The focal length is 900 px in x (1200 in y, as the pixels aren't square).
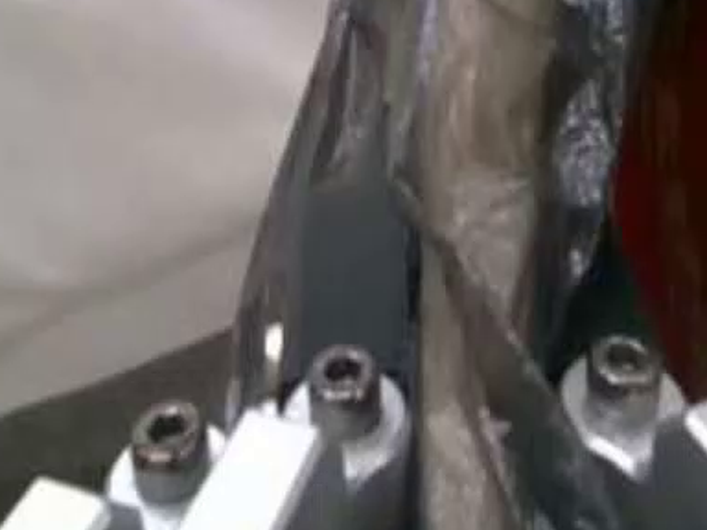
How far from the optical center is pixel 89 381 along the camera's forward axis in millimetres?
389

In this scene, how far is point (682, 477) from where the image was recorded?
3.53 inches

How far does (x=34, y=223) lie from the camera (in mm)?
314

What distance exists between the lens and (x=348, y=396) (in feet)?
0.319

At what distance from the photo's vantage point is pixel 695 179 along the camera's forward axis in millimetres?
196

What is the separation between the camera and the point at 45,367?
375 mm

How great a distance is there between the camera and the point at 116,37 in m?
0.284
